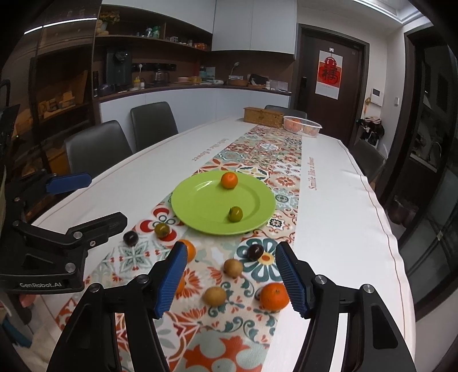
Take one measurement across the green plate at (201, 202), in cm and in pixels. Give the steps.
Actual size ~ 21.8 cm
Edge pixels: (171, 199), (275, 205)
Size in pixels = sqrt((275 - 171)**2 + (205 - 199)**2) = 104 px
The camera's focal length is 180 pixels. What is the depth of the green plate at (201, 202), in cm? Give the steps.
Depth = focal length * actual size / size in pixels = 180 * 21.8 / 104 = 37.7 cm
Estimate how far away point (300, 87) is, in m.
1.964
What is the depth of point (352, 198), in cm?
44.6
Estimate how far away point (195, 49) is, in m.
1.582
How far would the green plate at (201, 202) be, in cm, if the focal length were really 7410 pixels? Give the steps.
Depth = focal length * actual size / size in pixels = 7410 * 21.8 / 104 = 1553.2 cm
